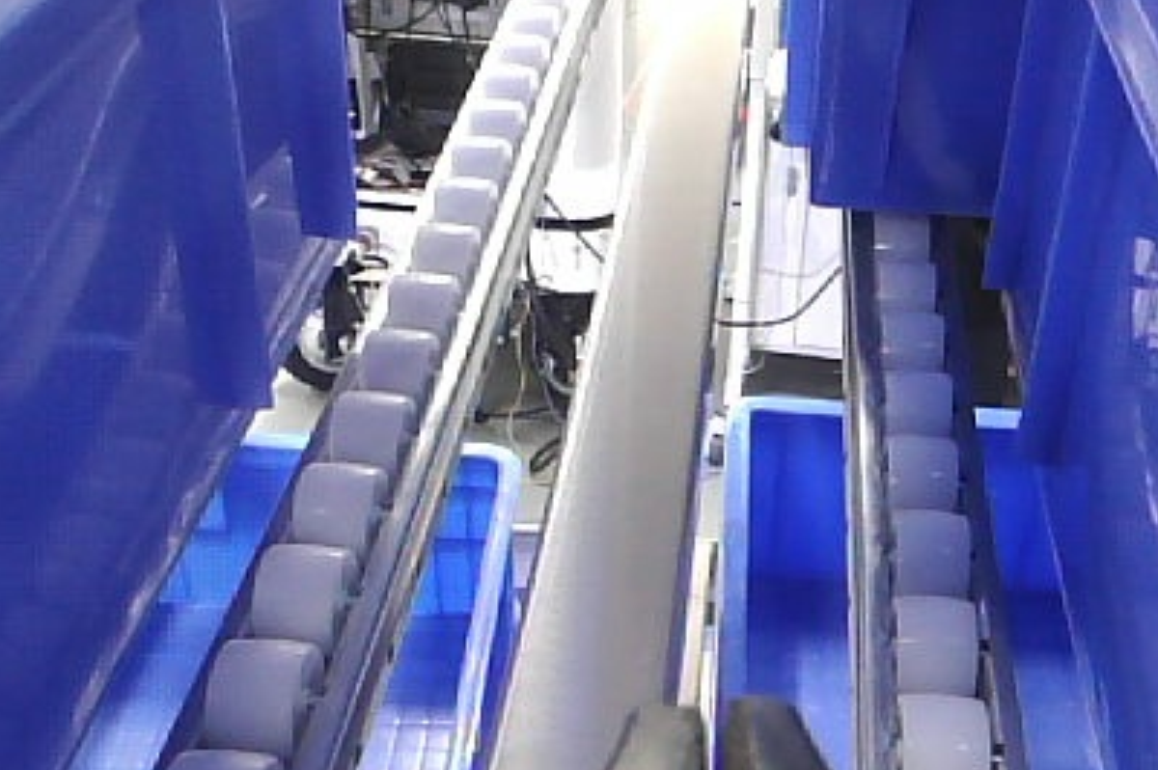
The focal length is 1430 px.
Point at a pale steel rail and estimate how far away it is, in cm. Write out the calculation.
Location: (635, 470)
Edges: (574, 403), (702, 431)
Span in pixels = √((702 - 574)² + (431 - 403)²) = 131 px
True span ≈ 3.8 cm
Depth = focal length · true span / span in pixels = 1430 · 3.8 / 131 = 41.5 cm
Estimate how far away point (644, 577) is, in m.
0.36
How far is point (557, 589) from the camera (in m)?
0.35
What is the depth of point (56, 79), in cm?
25.6
